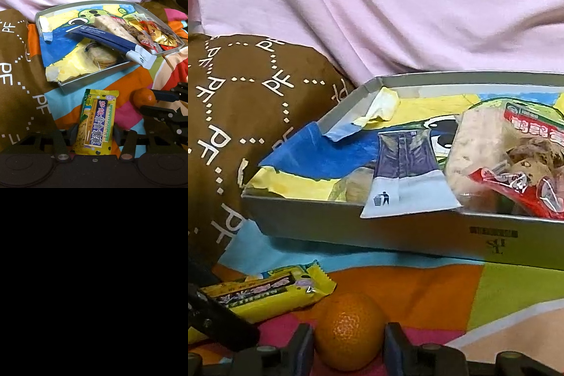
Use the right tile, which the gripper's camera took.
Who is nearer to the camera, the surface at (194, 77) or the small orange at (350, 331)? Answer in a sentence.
In this photo, of the surface at (194, 77) and the small orange at (350, 331), the one closer to the camera is the small orange at (350, 331).
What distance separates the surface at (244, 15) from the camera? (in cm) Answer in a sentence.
The surface at (244, 15) is at a depth of 47.0 centimetres.
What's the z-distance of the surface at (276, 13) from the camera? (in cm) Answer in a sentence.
The surface at (276, 13) has a depth from the camera of 45.7 centimetres.
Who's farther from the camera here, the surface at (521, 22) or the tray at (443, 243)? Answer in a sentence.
Of the pair the surface at (521, 22) and the tray at (443, 243), the one farther out is the surface at (521, 22).
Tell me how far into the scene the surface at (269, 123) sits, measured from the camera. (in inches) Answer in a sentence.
The z-distance from the camera to the surface at (269, 123) is 12.9 inches.
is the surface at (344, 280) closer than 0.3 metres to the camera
Yes
